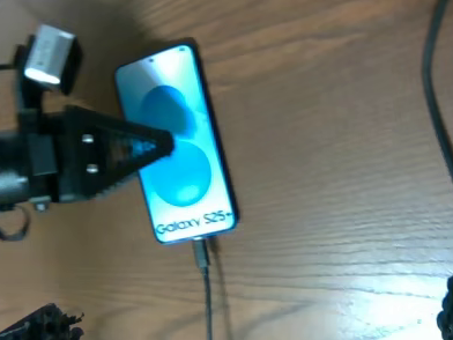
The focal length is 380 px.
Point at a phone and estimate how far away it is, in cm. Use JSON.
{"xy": [160, 81], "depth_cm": 31.9}
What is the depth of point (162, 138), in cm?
28.9
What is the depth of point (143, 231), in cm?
37.6
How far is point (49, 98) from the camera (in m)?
0.420
